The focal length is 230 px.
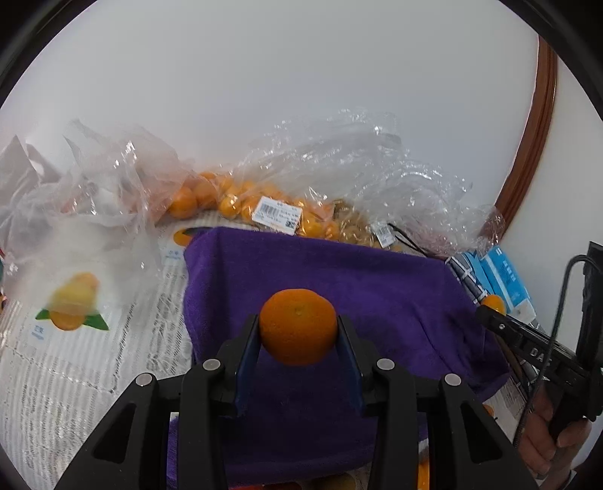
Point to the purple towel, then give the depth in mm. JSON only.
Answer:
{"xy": [377, 298], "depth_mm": 252}

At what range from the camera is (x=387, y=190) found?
0.358m

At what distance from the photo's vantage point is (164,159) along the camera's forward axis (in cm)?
20.0

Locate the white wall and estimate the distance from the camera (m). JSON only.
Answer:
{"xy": [302, 75], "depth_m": 0.263}

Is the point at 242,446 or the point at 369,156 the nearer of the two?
the point at 242,446

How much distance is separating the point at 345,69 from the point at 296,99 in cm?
9.6

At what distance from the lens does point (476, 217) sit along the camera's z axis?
483 millimetres

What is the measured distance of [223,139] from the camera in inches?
11.96

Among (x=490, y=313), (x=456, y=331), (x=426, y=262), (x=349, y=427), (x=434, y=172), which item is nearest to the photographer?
(x=349, y=427)

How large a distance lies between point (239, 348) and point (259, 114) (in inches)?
12.93

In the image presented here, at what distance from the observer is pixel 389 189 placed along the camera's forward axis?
0.360m

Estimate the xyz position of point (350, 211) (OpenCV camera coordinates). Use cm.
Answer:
(7.8, -7.4, 33.4)

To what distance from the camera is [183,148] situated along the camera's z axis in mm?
299

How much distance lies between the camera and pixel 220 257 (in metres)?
0.199

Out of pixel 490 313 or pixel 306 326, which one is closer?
pixel 306 326

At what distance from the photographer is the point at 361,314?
22.6cm

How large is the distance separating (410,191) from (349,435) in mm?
397

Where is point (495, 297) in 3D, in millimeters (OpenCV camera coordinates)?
(203, 37, 172)

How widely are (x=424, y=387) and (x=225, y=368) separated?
7.4 centimetres
